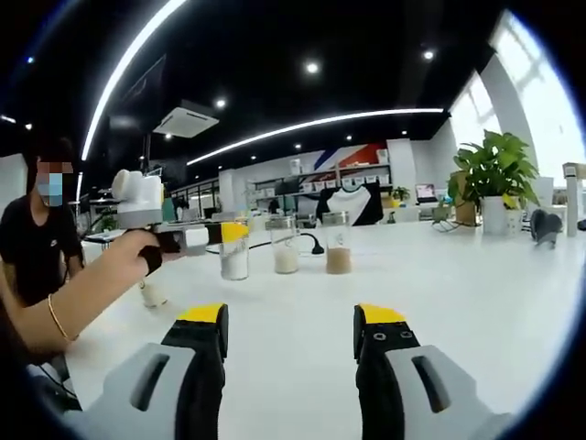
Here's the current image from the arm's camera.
For the point at 347,95 versus the point at 136,299, closer to the camera is the point at 136,299.
The real-world distance between the point at 316,280 and the point at 287,71 is approximately 3.06 m.
The point at 298,240 has a depth from the camera of 0.80 m.
Between the point at 316,280 and the point at 287,71, the one more in the foreground is the point at 316,280.
Between the point at 347,95 and the point at 404,84, the distance is 1.16 m.
Between the point at 285,134 and the point at 404,84, the more distant from the lens is the point at 285,134.
